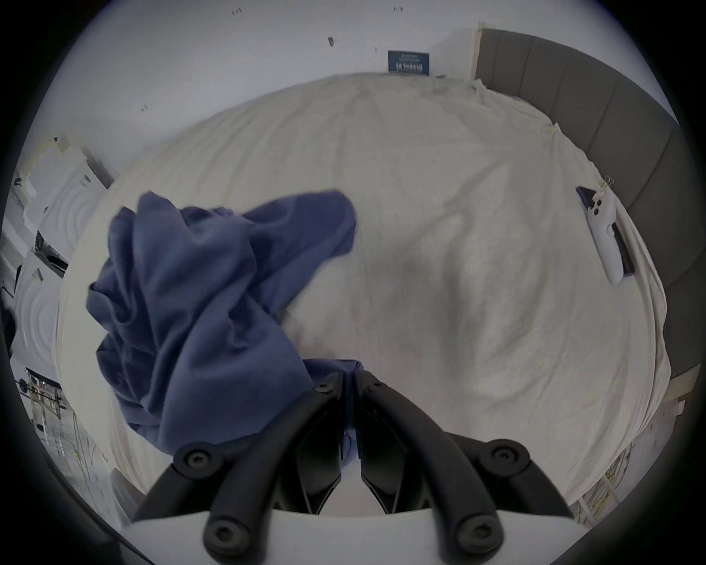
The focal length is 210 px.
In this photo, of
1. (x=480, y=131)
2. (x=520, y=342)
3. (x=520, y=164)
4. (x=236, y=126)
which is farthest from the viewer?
(x=236, y=126)

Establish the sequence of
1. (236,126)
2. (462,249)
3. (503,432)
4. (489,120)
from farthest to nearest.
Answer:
(236,126)
(489,120)
(462,249)
(503,432)

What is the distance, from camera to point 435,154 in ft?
0.712

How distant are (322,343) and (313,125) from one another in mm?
340

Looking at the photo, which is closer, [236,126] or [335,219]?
[335,219]

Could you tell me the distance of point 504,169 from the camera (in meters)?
0.197

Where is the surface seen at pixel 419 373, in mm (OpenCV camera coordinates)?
(44, 61, 128)

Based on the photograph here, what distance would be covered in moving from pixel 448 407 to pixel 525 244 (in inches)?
6.47

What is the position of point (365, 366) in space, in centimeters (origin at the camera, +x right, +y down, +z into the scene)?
(0.8, 5.6, 13.3)

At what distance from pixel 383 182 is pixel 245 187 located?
171mm

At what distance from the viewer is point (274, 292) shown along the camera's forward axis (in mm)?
157

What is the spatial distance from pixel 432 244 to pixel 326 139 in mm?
220

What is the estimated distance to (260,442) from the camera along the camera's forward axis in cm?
4.9

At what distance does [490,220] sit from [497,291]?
7.5cm

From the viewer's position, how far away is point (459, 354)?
0.129 m

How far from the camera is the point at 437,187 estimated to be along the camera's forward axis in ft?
0.629

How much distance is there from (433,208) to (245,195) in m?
0.212

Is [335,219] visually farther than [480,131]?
No

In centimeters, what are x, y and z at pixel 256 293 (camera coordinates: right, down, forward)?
(-7.7, 0.8, 15.5)

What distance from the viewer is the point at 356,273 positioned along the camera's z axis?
0.531 ft

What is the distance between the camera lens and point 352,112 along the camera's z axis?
29.7 cm

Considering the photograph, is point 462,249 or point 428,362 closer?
point 428,362

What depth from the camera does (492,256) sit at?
155mm
